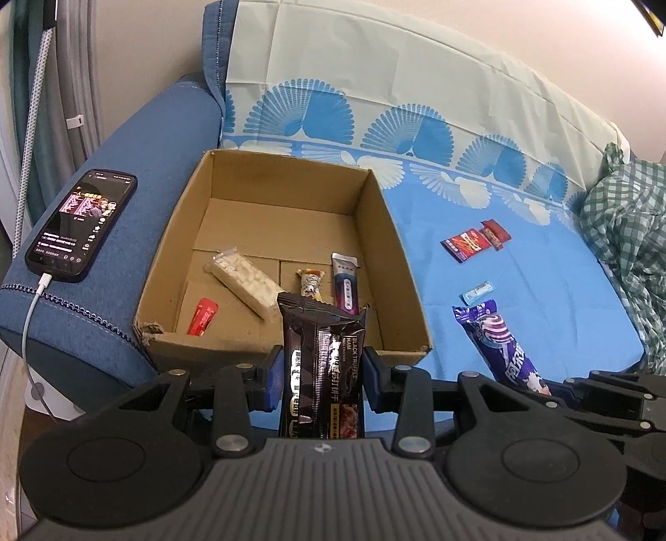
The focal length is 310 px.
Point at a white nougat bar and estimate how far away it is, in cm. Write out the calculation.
Position in the image: (246, 283)
Opposite edges: (236, 295), (259, 269)
Size in the image = √((259 - 236)² + (295 - 269)²) = 35 px
Actual size ≈ 4.6 cm
Depth = focal length × actual size / size in the image = 310 × 4.6 / 35 = 40.7 cm
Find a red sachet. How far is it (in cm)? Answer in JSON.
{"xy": [203, 316], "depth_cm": 36.1}
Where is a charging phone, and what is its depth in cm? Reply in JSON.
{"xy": [83, 219], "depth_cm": 24.3}
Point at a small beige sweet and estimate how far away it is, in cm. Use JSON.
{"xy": [310, 283], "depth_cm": 41.5}
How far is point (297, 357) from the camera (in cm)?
14.6
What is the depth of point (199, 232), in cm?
46.1
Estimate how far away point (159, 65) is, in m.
0.67
